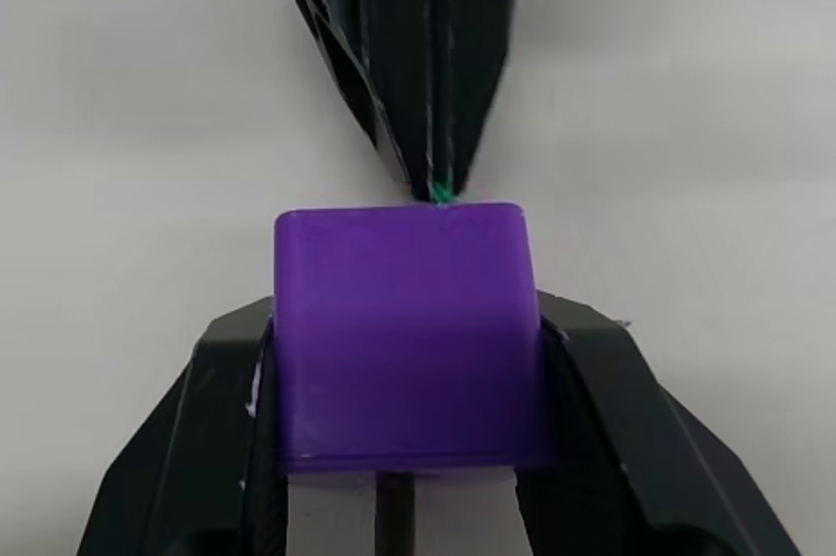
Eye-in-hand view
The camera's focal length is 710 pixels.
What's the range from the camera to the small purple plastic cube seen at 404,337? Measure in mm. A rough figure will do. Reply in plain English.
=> The camera depth at the small purple plastic cube seen at 404,337 is 76 mm.
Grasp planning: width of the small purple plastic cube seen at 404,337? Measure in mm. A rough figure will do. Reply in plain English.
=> In reality, the small purple plastic cube seen at 404,337 is 28 mm wide.
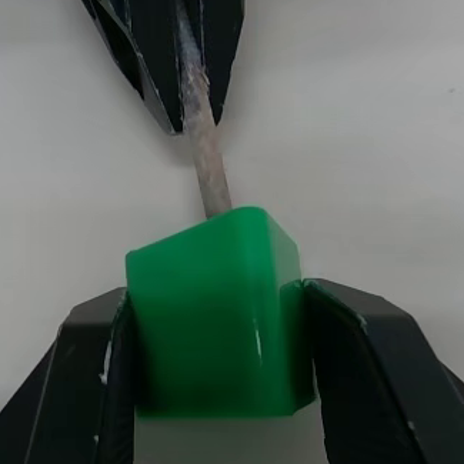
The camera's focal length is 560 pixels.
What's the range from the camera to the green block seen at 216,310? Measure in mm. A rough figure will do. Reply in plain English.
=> The camera depth at the green block seen at 216,310 is 81 mm.
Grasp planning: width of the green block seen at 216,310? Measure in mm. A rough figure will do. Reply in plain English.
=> In reality, the green block seen at 216,310 is 25 mm wide.
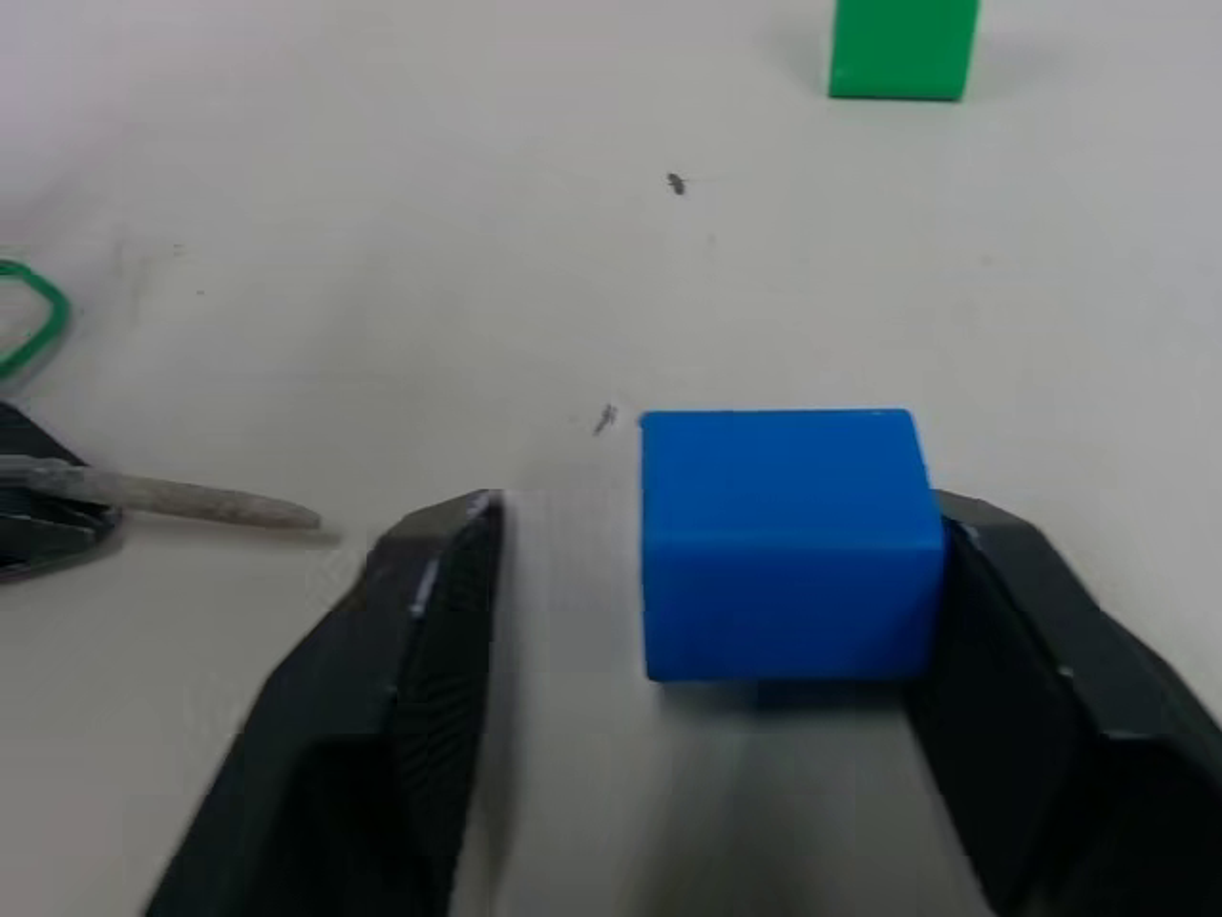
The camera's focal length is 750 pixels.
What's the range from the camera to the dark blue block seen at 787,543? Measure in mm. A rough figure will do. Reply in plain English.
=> The camera depth at the dark blue block seen at 787,543 is 73 mm.
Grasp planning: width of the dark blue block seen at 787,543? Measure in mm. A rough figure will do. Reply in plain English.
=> In reality, the dark blue block seen at 787,543 is 30 mm wide.
